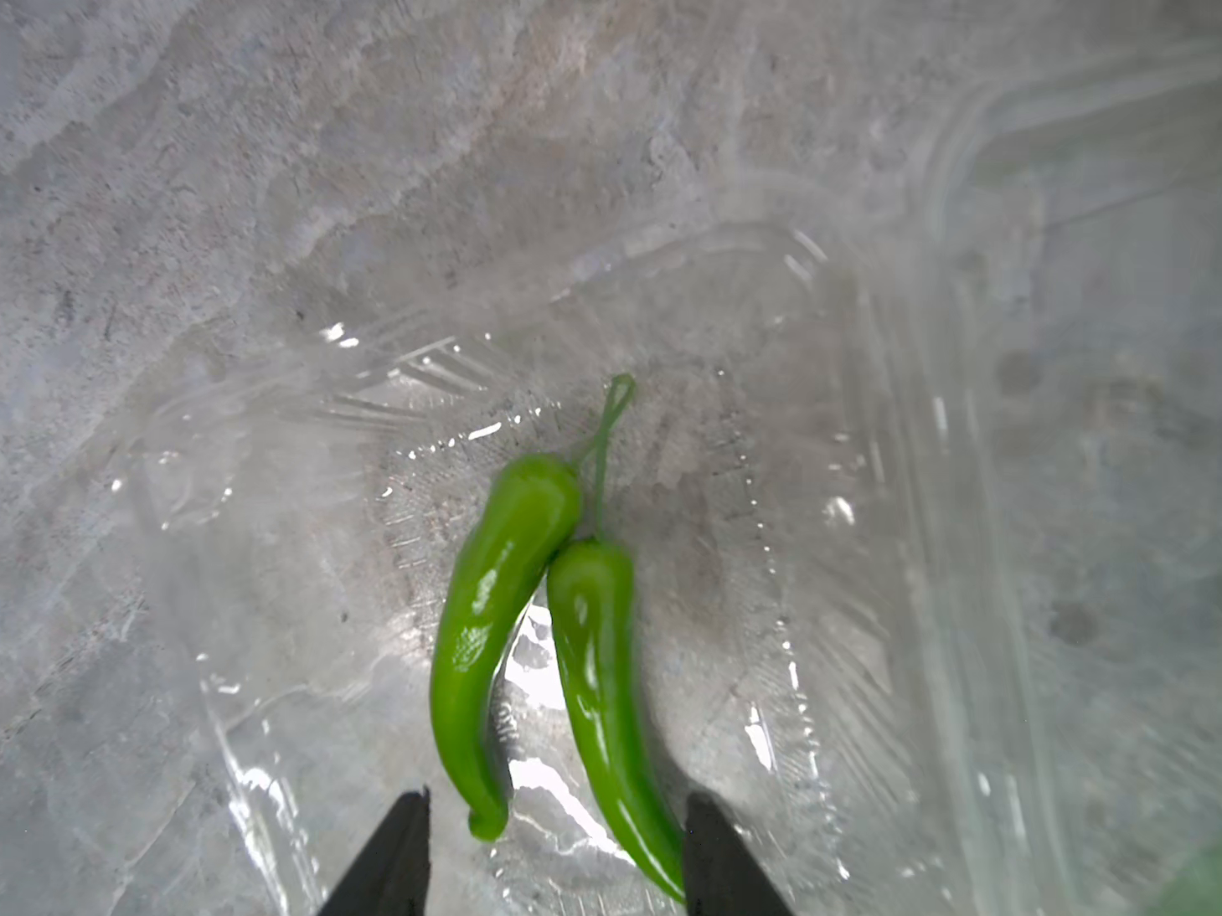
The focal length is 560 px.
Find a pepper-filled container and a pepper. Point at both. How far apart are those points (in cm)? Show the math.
Pepper-filled container: at (1005, 486), depth ≈ 13.2 cm
Pepper: at (536, 496), depth ≈ 13.0 cm
Difference in the image plane ≈ 11.0 cm
Depth difference = 13.2 - 13.0 = 0.2 cm
Straight-line distance = √(difference in the image plane² + depth difference²) = √(11.0² + 0.2²) = 11.0 cm
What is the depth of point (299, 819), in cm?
17.8
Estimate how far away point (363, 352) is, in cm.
15.4
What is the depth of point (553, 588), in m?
0.14
